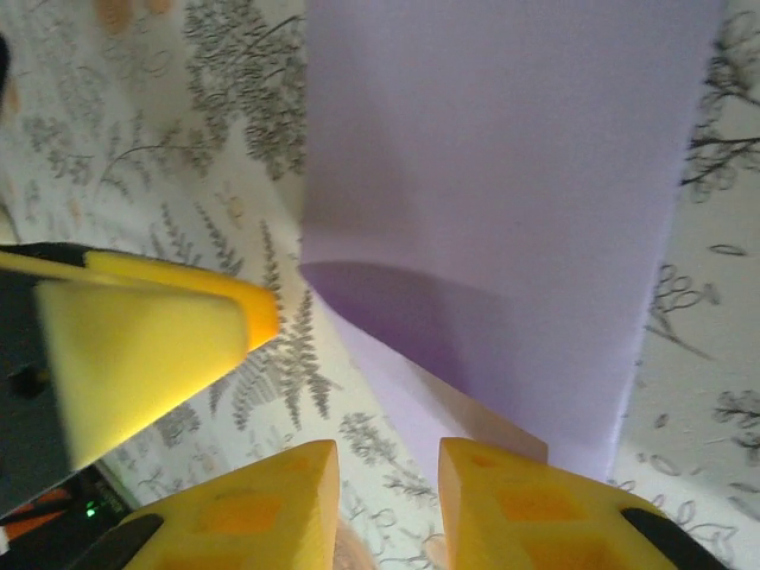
In the gripper frame, what's the up/down move from the current aim to the pale lavender paper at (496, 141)?
up by 57 mm

Tool tip moves 20 mm along its heading. Still short of the pale lavender paper afterwards? (yes/no)
yes

Is the pale lavender paper left or right of the gripper, and by how much?
right by 24 mm

